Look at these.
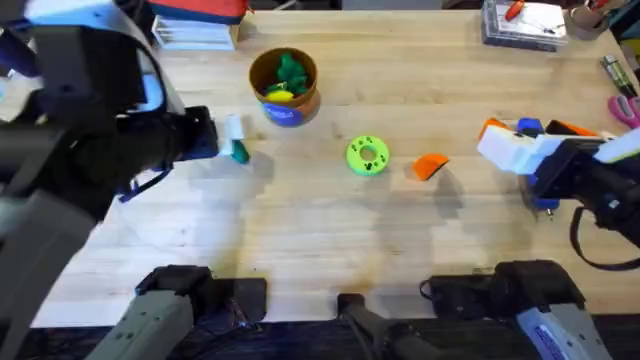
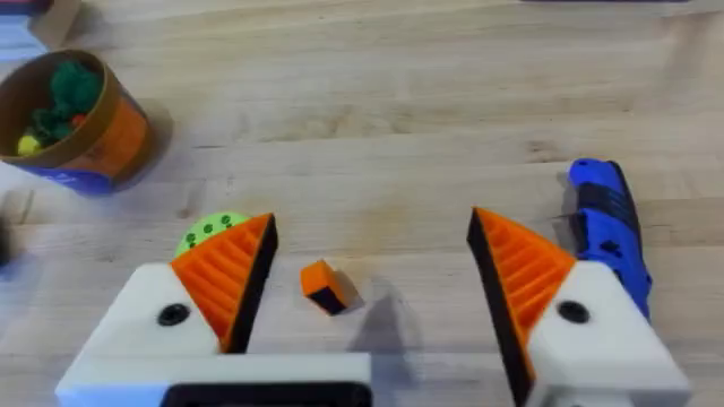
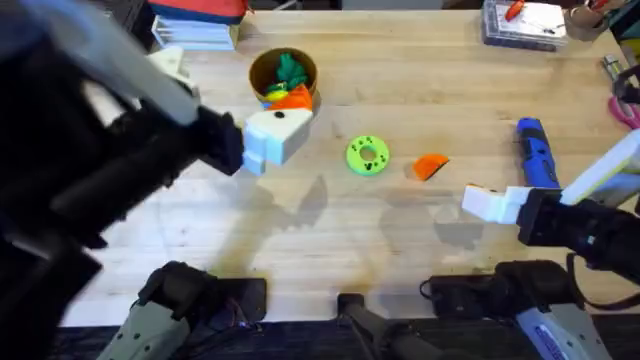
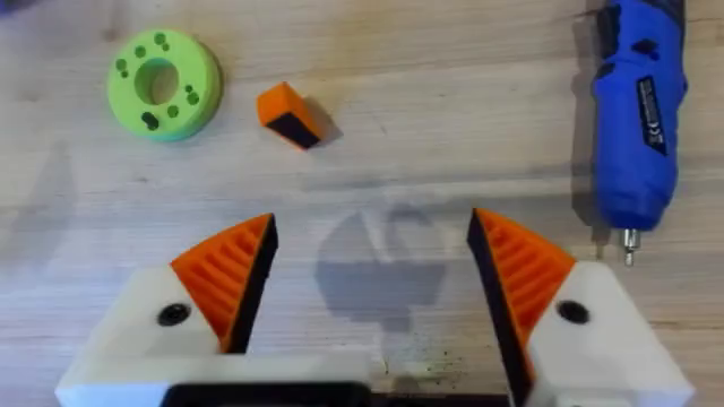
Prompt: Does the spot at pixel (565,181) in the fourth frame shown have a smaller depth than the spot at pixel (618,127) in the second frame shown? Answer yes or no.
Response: Yes.

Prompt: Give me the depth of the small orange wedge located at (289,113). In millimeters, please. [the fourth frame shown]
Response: 243 mm.

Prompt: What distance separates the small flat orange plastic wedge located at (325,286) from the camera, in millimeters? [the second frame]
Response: 302 mm.

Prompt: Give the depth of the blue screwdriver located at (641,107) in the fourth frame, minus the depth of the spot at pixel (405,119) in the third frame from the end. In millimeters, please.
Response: -201 mm.

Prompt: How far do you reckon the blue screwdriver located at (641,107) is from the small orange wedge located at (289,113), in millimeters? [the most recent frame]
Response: 219 mm.

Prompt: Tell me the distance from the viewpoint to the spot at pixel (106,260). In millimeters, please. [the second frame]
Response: 438 mm.

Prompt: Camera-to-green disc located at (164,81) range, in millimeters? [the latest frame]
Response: 342 mm.

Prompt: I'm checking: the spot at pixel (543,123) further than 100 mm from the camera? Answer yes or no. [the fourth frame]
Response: Yes.

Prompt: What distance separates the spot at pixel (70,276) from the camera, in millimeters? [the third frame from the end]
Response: 437 mm.

